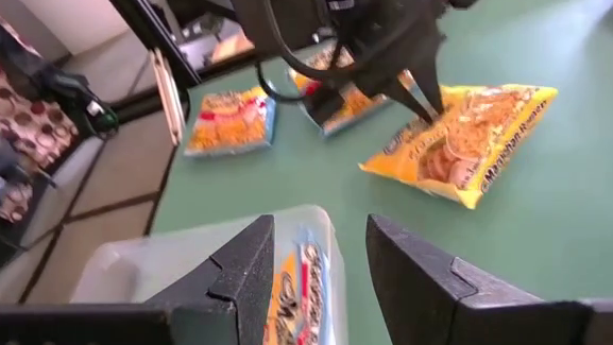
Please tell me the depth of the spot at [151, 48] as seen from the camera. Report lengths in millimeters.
Measured from the camera, the spot at [151, 48] is 544 mm away.
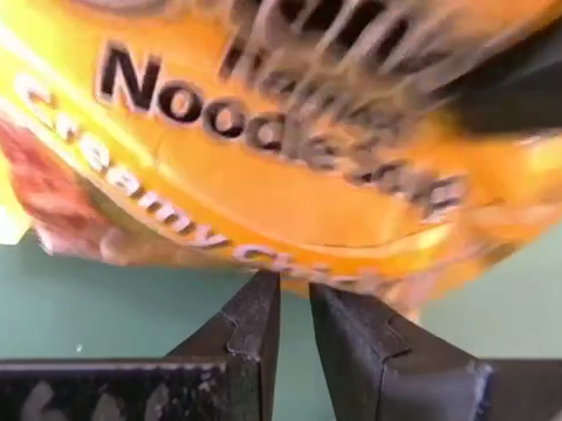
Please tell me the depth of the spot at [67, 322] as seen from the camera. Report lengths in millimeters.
Measured from the camera, the spot at [67, 322] is 112 mm away.
